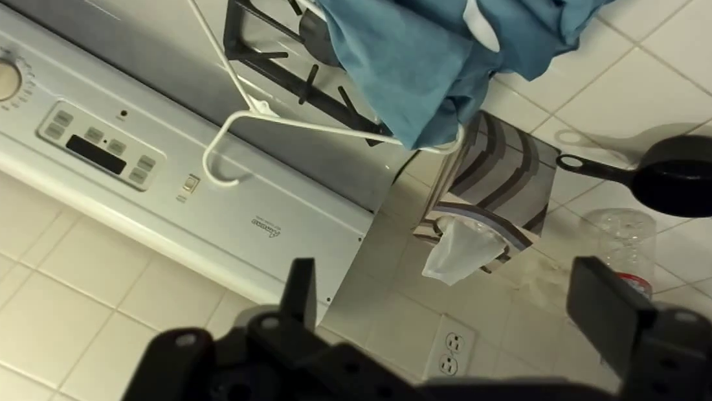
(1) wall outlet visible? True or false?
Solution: true
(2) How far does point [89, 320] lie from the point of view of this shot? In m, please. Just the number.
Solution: 0.603
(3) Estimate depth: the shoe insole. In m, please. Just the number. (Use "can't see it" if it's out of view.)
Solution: can't see it
